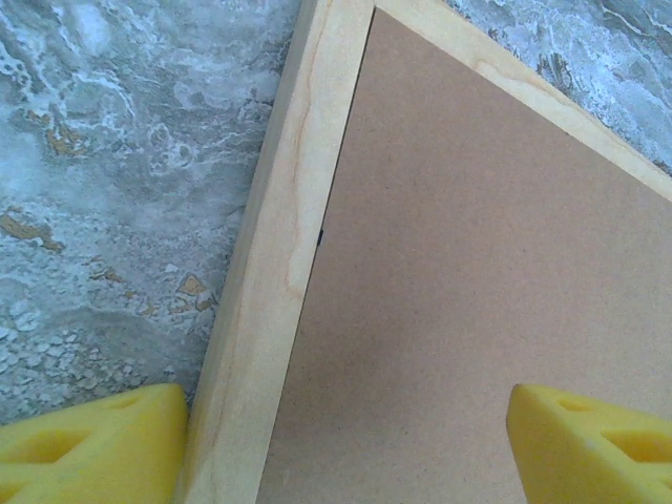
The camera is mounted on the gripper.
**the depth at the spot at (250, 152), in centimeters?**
approx. 10.5 centimeters

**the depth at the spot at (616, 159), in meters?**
approx. 0.176 meters

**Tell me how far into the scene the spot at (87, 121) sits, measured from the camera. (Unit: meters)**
approx. 0.087 meters

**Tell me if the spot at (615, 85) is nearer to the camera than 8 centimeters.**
no

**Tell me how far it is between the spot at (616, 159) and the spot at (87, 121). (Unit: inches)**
approx. 7.7 inches

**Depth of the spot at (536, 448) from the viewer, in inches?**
approx. 3.2 inches

